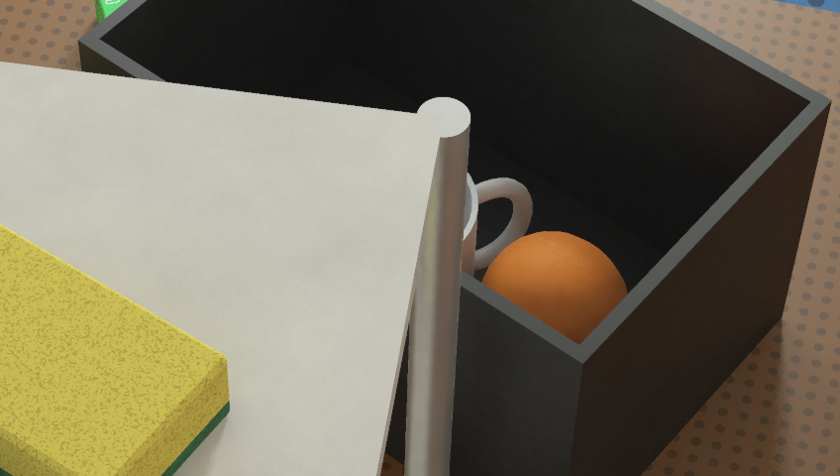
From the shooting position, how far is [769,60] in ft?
4.611

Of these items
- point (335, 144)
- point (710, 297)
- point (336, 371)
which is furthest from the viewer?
point (710, 297)

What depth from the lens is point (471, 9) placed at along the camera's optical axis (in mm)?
1286

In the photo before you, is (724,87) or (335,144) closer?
(335,144)

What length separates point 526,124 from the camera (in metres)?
1.318

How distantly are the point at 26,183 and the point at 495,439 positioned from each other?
31.1 cm

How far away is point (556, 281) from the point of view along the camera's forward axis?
3.869 ft

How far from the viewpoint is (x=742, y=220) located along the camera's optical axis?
1139 millimetres

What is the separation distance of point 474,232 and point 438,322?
178 mm

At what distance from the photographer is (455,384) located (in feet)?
3.738

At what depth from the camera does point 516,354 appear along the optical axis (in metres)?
1.087

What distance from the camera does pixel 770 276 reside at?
122.8 cm

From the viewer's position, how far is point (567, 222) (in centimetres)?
132.2

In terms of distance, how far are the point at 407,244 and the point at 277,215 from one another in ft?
0.166

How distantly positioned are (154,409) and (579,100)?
0.500 m

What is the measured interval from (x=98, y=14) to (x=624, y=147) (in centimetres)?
32.6

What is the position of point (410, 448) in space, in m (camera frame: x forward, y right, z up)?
(1.118, -0.004, -0.096)

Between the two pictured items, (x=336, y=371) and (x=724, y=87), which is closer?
(x=336, y=371)

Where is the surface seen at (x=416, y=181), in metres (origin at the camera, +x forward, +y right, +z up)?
(0.930, -0.001, 0.021)

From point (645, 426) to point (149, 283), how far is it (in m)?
0.365

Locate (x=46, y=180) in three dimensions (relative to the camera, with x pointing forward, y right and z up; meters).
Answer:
(0.925, -0.142, 0.022)

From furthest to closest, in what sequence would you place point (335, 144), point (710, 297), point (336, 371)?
point (710, 297) > point (335, 144) > point (336, 371)

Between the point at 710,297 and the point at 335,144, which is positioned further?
the point at 710,297
